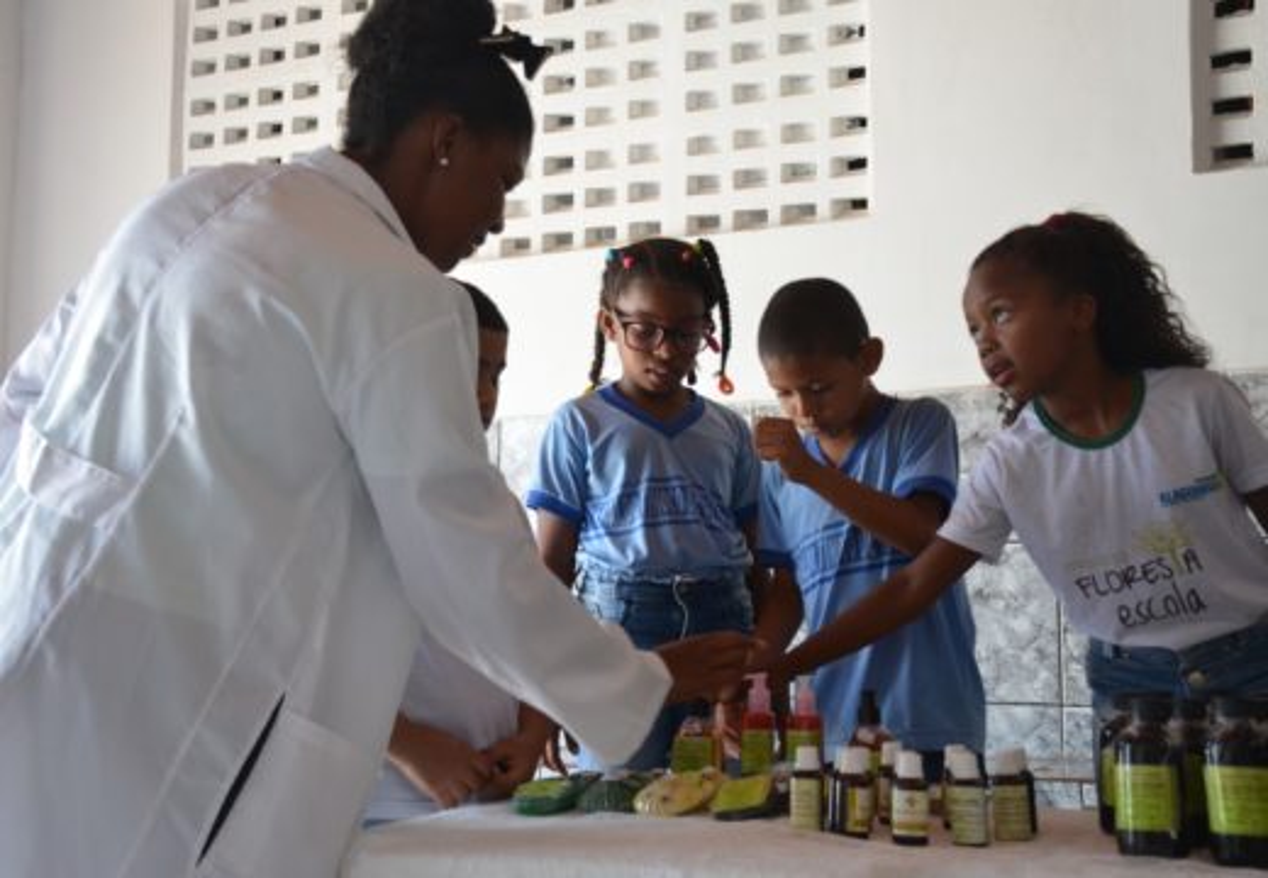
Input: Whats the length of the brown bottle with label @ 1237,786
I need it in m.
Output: 0.14
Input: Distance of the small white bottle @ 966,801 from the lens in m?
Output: 2.01
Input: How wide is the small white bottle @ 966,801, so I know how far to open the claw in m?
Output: 0.04
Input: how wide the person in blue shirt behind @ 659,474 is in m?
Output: 0.28
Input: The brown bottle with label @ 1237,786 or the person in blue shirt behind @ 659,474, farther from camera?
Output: person in blue shirt behind
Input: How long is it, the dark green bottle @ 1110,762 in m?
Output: 0.13
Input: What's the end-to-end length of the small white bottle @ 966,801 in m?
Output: 0.08
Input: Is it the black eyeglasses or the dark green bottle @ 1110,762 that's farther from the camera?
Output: black eyeglasses
